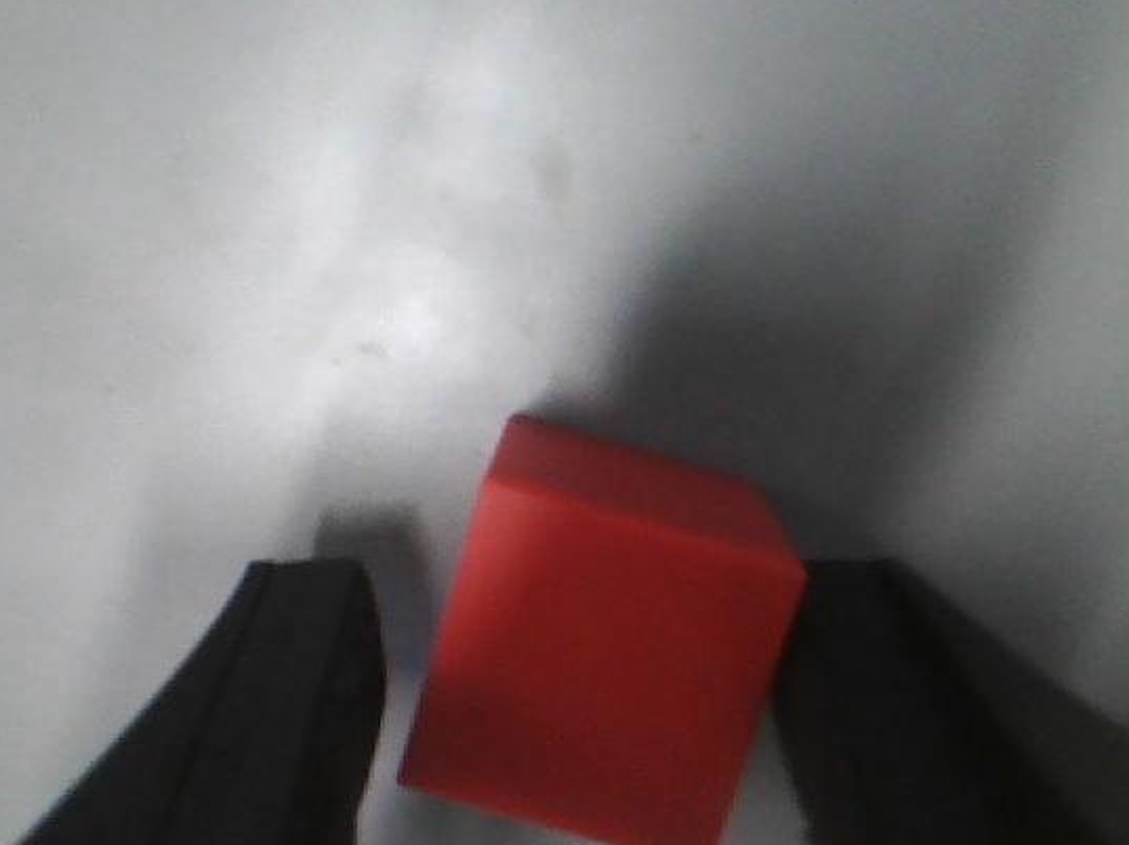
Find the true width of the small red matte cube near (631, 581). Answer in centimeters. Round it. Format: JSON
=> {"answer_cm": 3}
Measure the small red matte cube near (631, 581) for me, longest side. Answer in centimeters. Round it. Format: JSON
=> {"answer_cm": 5}
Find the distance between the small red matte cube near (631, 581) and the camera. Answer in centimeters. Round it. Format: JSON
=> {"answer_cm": 11}
